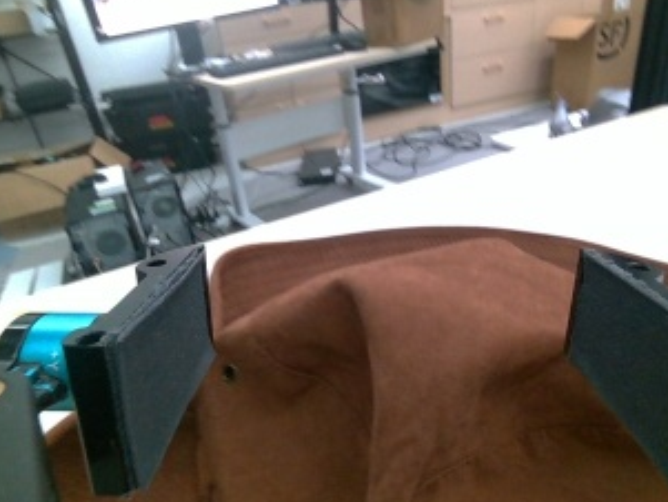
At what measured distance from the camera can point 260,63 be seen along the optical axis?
152.8 cm

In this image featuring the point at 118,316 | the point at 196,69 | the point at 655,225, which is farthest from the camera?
the point at 196,69

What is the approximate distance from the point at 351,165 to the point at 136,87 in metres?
1.280

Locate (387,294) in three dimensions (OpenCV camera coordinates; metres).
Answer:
(0.017, 0.014, 0.158)

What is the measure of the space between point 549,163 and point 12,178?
2282 millimetres

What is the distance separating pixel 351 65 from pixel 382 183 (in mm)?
681

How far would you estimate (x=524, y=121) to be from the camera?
2872mm

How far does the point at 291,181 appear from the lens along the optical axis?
2.448 metres

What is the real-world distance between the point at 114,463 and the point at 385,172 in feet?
7.807

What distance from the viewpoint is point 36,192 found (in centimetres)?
215.6

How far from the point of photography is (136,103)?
255.0cm

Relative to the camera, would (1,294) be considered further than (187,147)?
No

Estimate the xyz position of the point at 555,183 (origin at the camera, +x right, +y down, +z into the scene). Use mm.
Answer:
(233, -71, 499)

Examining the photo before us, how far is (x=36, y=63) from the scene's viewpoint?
269.5 cm

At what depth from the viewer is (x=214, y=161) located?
2.698 m

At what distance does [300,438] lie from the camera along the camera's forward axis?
0.609ft

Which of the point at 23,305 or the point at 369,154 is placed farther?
the point at 369,154

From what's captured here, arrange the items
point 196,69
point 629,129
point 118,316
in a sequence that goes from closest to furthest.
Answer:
1. point 118,316
2. point 629,129
3. point 196,69

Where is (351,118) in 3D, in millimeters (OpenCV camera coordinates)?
(77, -563, 2055)

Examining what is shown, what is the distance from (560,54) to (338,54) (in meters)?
1.879

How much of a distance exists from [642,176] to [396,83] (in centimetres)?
249.8

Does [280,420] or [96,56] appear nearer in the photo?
[280,420]

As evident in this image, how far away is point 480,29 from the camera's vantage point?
281.0 centimetres
